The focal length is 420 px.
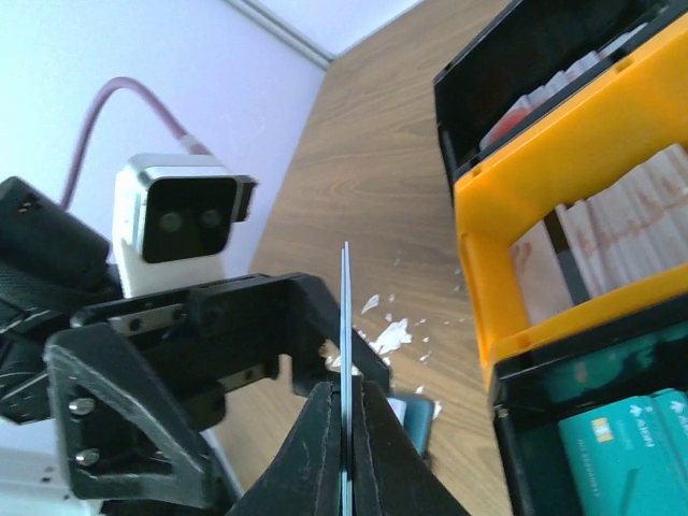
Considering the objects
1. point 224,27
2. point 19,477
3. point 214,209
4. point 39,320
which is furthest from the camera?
point 224,27

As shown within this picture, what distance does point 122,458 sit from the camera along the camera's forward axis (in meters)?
0.157

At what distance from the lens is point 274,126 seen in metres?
0.838

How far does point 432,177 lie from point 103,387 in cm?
35.9

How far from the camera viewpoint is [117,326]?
6.85 inches

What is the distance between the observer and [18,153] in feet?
2.114

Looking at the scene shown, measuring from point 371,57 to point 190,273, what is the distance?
1.931 ft

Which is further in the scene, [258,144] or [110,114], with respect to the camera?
[258,144]

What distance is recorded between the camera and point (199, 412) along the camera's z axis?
0.652 ft

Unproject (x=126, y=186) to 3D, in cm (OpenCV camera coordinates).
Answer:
(-8.9, -3.0, 16.9)

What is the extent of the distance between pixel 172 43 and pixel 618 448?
0.833m

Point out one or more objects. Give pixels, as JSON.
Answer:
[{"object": "card", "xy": [346, 312]}]

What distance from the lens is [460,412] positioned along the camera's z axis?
30.2cm

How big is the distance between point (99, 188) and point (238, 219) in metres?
0.628

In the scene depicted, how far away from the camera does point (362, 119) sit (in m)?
0.616

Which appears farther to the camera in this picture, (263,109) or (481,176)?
(263,109)

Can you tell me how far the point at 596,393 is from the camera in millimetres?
215

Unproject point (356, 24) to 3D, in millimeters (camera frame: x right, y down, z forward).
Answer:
(18, -405, 718)
